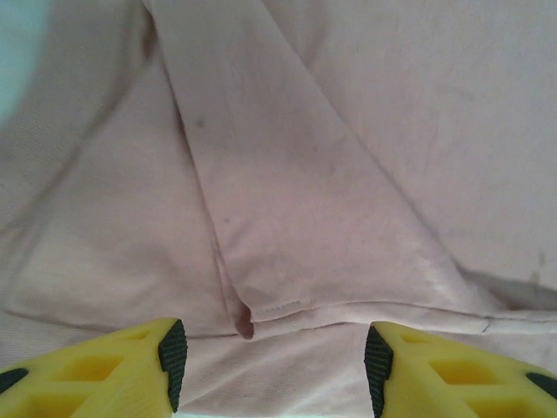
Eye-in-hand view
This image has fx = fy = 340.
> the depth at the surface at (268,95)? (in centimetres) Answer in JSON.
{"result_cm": 15.4}
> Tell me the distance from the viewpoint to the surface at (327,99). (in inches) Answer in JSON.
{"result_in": 6.4}
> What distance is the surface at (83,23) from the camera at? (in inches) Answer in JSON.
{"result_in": 5.1}
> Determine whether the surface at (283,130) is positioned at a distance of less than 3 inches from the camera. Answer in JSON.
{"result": false}
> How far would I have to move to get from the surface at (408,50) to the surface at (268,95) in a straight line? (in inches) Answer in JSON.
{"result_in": 3.0}
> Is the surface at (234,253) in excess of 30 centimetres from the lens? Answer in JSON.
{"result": false}
